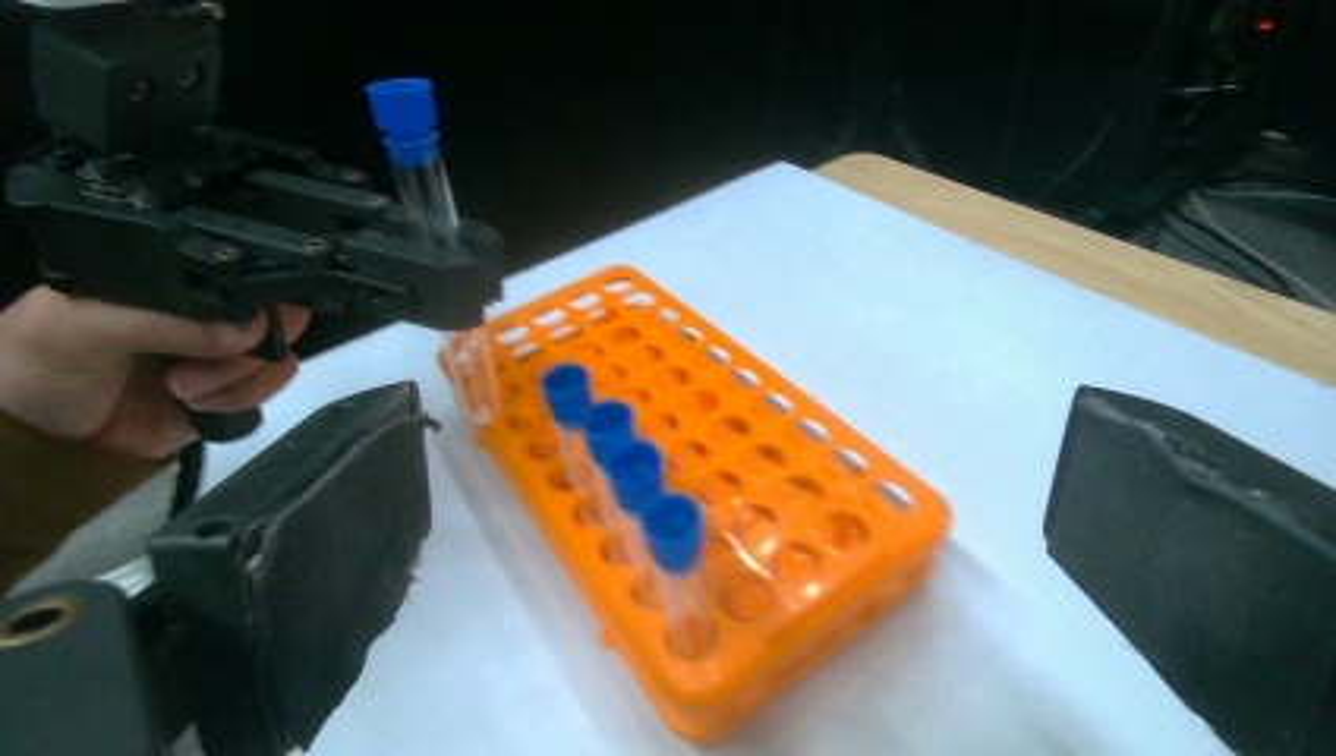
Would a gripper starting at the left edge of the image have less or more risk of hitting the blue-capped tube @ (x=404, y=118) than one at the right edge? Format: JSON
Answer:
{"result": "more"}
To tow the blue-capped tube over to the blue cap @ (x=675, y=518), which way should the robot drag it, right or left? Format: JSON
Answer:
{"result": "right"}
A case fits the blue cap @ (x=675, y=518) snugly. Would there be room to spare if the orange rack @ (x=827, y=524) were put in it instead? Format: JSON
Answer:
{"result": "no"}
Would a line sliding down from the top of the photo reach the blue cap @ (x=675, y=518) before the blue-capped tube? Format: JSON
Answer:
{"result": "no"}
